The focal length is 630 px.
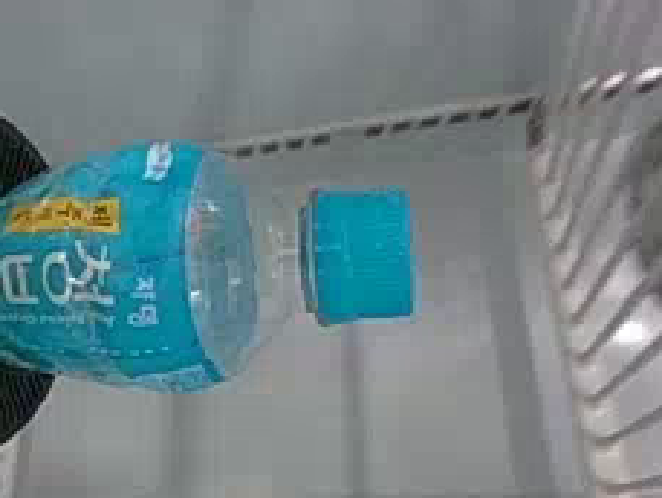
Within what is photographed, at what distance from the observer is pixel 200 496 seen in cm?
31.2

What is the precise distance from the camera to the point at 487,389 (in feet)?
1.025

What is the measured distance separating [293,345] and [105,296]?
9.11 inches

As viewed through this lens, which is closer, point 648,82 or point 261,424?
point 648,82

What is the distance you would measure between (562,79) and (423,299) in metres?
0.121

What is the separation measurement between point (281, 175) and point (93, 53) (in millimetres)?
122

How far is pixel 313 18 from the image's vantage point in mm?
262

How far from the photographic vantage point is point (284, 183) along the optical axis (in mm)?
353

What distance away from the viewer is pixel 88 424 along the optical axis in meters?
0.331

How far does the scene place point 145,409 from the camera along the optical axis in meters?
0.330

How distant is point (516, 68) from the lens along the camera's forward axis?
29.8 cm

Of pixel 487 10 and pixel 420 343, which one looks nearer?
pixel 487 10

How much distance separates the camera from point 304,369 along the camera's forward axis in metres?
0.327

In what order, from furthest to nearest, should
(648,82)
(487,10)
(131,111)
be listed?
(131,111)
(487,10)
(648,82)

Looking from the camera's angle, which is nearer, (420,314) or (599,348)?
(599,348)

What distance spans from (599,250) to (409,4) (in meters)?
0.120

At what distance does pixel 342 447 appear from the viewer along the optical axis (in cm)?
31.2

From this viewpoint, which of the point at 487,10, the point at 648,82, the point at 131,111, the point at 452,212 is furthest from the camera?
the point at 452,212

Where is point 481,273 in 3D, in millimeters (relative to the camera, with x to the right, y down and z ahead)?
(75, 13, 330)

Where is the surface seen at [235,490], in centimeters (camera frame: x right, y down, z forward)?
(-4.9, 12.3, 31.2)

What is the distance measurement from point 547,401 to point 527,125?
5.21 inches

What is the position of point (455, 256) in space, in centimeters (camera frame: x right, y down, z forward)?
(6.2, 0.4, 33.4)

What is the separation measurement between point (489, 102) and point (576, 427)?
0.154m
